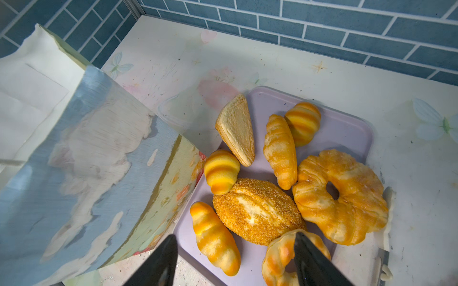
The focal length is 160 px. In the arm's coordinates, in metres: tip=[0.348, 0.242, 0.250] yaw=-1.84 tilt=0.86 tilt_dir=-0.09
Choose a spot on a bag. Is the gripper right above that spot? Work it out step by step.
Bag: pixel (99, 161)
Where the gripper would land: (254, 226)
Error right in the image ≈ -0.133 m
Error up in the image ≈ 0.060 m
Image right, in the arm's axes = (cos(yaw), sin(yaw)) = (cos(-1.84), sin(-1.84)) = (-0.266, -0.964)
Image up, in the arm's axes = (-sin(yaw), cos(yaw)) = (0.964, -0.266)
Move = error right * image right + error up * image up = -0.133 * (-0.266, -0.964) + 0.060 * (0.964, -0.266) = (0.093, 0.112) m
Goal = tip + move = (0.348, 0.242) + (0.093, 0.112) = (0.441, 0.354) m
Length of the move = sqrt(0.093^2 + 0.112^2) = 0.146 m
Lined up (within 0.02 m)? 0.146 >= 0.02, so no
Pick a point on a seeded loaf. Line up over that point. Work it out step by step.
Seeded loaf: pixel (255, 210)
Where the gripper would land: (254, 226)
Error right in the image ≈ 0.003 m
Error up in the image ≈ 0.023 m
Image right, in the arm's axes = (cos(yaw), sin(yaw)) = (cos(-1.84), sin(-1.84)) = (-0.266, -0.964)
Image up, in the arm's axes = (-sin(yaw), cos(yaw)) = (0.964, -0.266)
Move = error right * image right + error up * image up = 0.003 * (-0.266, -0.964) + 0.023 * (0.964, -0.266) = (0.021, -0.009) m
Goal = tip + move = (0.348, 0.242) + (0.021, -0.009) = (0.369, 0.233) m
Length of the move = sqrt(0.021^2 + (-0.009)^2) = 0.023 m
Lined up before moving (within 0.02 m)? 0.023 >= 0.02, so no
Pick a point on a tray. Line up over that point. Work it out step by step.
Tray: pixel (347, 134)
Where the gripper would land: (254, 226)
Error right in the image ≈ 0.192 m
Error up in the image ≈ 0.160 m
Image right, in the arm's axes = (cos(yaw), sin(yaw)) = (cos(-1.84), sin(-1.84)) = (-0.266, -0.964)
Image up, in the arm's axes = (-sin(yaw), cos(yaw)) = (0.964, -0.266)
Move = error right * image right + error up * image up = 0.192 * (-0.266, -0.964) + 0.160 * (0.964, -0.266) = (0.103, -0.228) m
Goal = tip + move = (0.348, 0.242) + (0.103, -0.228) = (0.451, 0.014) m
Length of the move = sqrt(0.103^2 + (-0.228)^2) = 0.250 m
Lined up before moving (within 0.02 m)? 0.250 >= 0.02, so no
